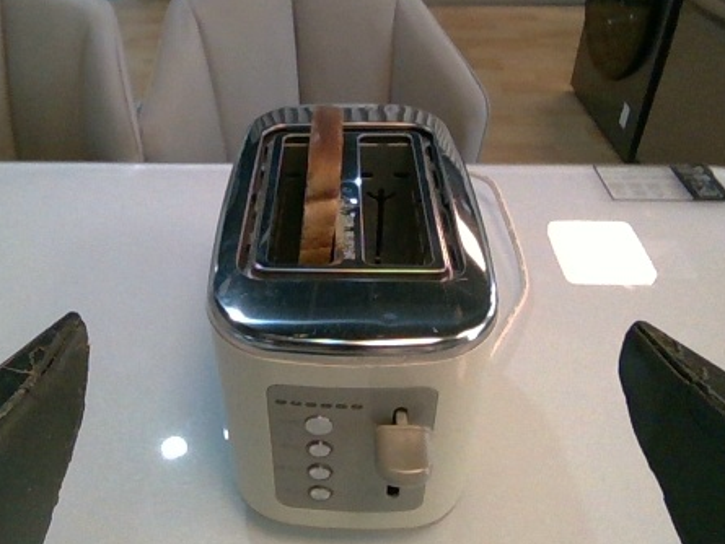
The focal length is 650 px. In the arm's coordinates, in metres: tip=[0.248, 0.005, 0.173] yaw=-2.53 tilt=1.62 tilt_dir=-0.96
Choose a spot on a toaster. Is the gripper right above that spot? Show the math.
Toaster: pixel (349, 354)
Where the gripper would land: below the image
Gap right in the image ~ 0.010 m
Gap up in the image ~ 0.158 m
Image right, in the arm's axes = (cos(yaw), sin(yaw)) = (cos(-2.53), sin(-2.53)) = (-0.819, -0.574)
Image up, in the arm's axes = (-sin(yaw), cos(yaw)) = (0.574, -0.819)
Move = gap right * image right + gap up * image up = 0.010 * (-0.819, -0.574) + 0.158 * (0.574, -0.819) = (0.083, -0.135) m
Goal = tip + move = (0.248, 0.005) + (0.083, -0.135) = (0.331, -0.130) m
Length of the move = sqrt(0.083**2 + (-0.135)**2) = 0.158 m
Lined up (within 0.02 m)? 0.158 >= 0.02, so no
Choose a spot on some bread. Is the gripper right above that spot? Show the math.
Bread: pixel (325, 188)
Where the gripper would land: below the image
Gap right in the image ~ 0.003 m
Gap up in the image ~ 0.247 m
Image right, in the arm's axes = (cos(yaw), sin(yaw)) = (cos(-2.53), sin(-2.53)) = (-0.819, -0.574)
Image up, in the arm's axes = (-sin(yaw), cos(yaw)) = (0.574, -0.819)
Move = gap right * image right + gap up * image up = 0.003 * (-0.819, -0.574) + 0.247 * (0.574, -0.819) = (0.139, -0.204) m
Goal = tip + move = (0.248, 0.005) + (0.139, -0.204) = (0.387, -0.199) m
Length of the move = sqrt(0.139**2 + (-0.204)**2) = 0.247 m
Lined up (within 0.02 m)? 0.247 >= 0.02, so no
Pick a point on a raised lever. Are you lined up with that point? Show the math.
Raised lever: pixel (401, 445)
Where the gripper would land: below the image
Gap right in the image ~ 0.037 m
Gap up in the image ~ 0.155 m
Image right, in the arm's axes = (cos(yaw), sin(yaw)) = (cos(-2.53), sin(-2.53)) = (-0.819, -0.574)
Image up, in the arm's axes = (-sin(yaw), cos(yaw)) = (0.574, -0.819)
Move = gap right * image right + gap up * image up = 0.037 * (-0.819, -0.574) + 0.155 * (0.574, -0.819) = (0.059, -0.148) m
Goal = tip + move = (0.248, 0.005) + (0.059, -0.148) = (0.307, -0.143) m
Length of the move = sqrt(0.059**2 + (-0.148)**2) = 0.159 m
Lined up (within 0.02 m)? 0.159 >= 0.02, so no
